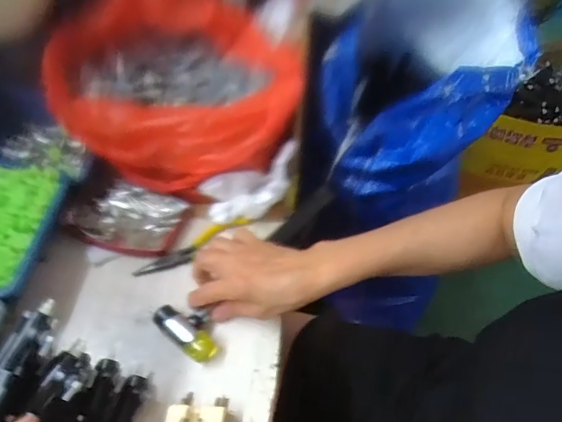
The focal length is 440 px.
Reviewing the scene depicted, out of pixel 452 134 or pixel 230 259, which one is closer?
pixel 230 259

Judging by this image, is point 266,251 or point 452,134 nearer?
point 266,251

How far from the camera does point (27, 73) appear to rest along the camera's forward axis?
634mm

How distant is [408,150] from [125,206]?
1.123 feet

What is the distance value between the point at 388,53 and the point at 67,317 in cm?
73.9

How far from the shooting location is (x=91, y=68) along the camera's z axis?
52.1 cm

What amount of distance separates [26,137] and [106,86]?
0.132 metres

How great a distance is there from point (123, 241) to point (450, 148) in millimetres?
392

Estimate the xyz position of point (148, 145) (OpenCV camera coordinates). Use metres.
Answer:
(-0.134, -0.067, 0.464)

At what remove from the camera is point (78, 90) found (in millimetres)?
500

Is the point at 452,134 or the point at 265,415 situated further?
the point at 452,134

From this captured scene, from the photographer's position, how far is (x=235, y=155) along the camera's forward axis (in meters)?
0.470

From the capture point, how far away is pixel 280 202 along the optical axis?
49.7 cm

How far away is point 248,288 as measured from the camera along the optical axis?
389 millimetres

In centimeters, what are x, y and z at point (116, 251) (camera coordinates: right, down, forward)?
(-17.2, 4.3, 48.0)

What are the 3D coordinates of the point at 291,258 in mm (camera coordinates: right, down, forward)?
(11, 44, 404)

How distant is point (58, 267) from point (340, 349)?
0.342 m

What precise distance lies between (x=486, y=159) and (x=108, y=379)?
1030 millimetres

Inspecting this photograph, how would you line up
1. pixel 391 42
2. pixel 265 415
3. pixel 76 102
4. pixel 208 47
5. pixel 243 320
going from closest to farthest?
pixel 265 415 < pixel 243 320 < pixel 76 102 < pixel 208 47 < pixel 391 42

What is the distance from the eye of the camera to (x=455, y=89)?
19.86 inches

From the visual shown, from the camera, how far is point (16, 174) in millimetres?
460

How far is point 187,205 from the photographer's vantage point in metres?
0.512

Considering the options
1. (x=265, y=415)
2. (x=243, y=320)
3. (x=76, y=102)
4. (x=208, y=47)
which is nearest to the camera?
(x=265, y=415)
